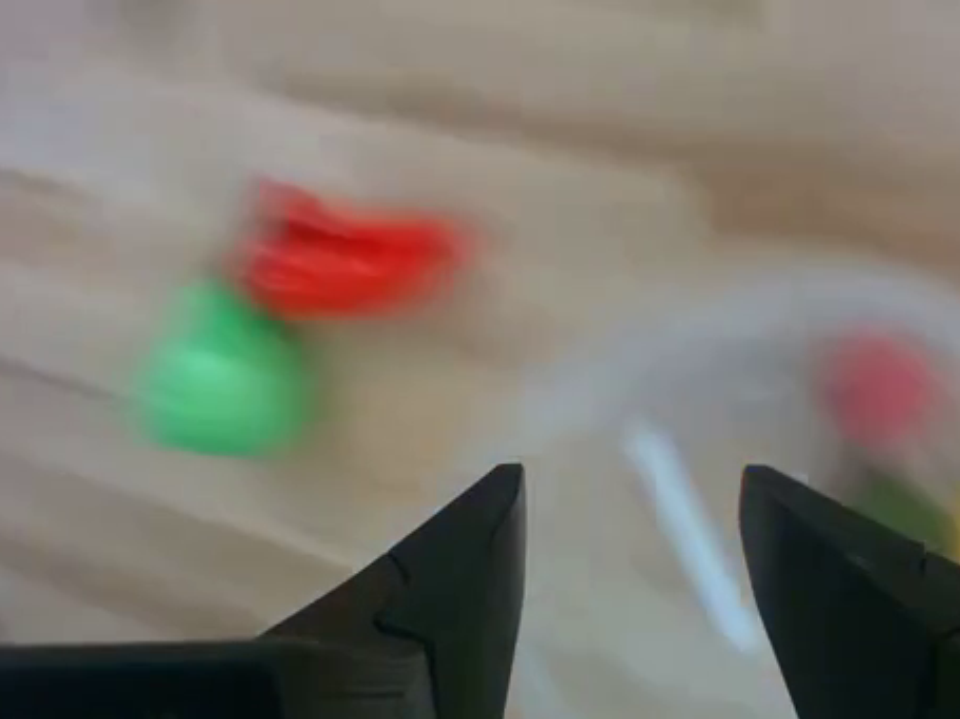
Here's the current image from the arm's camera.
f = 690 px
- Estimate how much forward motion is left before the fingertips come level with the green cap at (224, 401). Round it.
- 5 inches.
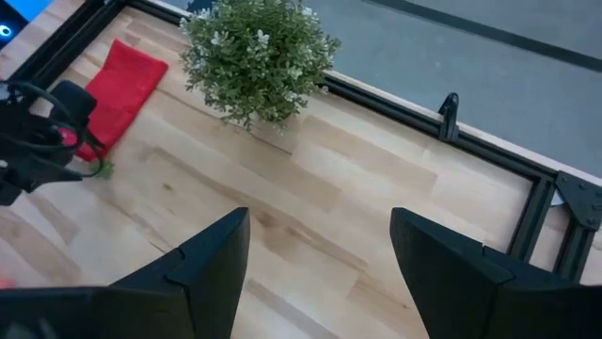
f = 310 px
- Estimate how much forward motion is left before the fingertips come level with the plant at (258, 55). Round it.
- 11 inches.
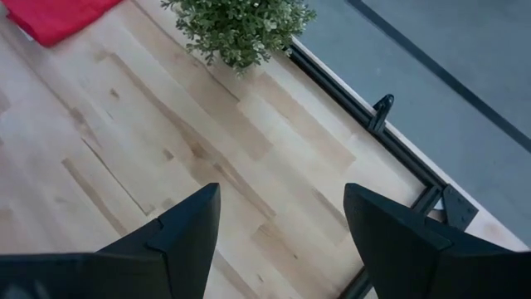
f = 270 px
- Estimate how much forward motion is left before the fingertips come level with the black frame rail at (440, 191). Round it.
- 11 inches.
